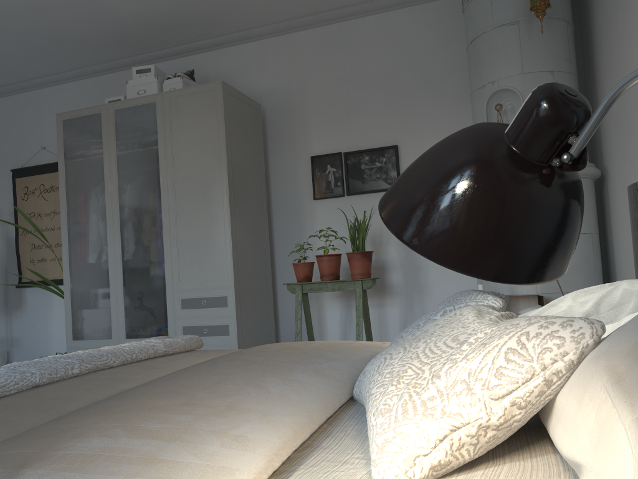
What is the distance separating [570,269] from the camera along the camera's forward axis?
3.01m

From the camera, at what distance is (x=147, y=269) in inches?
261

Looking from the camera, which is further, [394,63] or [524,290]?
[394,63]

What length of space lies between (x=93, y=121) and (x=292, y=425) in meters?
7.04

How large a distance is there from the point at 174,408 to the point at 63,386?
2.16 ft

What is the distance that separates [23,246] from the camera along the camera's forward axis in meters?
5.21

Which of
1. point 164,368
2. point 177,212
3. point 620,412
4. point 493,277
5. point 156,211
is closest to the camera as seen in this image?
point 493,277

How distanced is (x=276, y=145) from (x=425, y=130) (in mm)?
1181

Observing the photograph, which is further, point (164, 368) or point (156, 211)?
point (156, 211)

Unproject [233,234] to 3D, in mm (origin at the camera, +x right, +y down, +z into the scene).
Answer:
(-578, -104, 3727)

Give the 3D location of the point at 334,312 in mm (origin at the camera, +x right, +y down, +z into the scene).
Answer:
(117, 478, 4225)

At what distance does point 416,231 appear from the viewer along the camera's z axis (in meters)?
0.40

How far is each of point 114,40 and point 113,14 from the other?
1.49ft

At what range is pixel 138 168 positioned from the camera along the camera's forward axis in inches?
271

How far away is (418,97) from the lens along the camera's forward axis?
4048mm

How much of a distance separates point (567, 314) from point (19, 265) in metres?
5.31

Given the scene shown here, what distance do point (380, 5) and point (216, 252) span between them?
2183 millimetres

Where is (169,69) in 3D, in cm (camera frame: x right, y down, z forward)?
(-129, -155, 477)

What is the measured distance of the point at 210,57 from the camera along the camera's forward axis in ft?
15.2

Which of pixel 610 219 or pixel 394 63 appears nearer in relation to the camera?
pixel 610 219

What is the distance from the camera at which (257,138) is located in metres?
4.23

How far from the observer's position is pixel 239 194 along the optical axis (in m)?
3.87

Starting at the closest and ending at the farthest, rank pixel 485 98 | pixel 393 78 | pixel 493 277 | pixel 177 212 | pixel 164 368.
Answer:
1. pixel 493 277
2. pixel 164 368
3. pixel 485 98
4. pixel 177 212
5. pixel 393 78
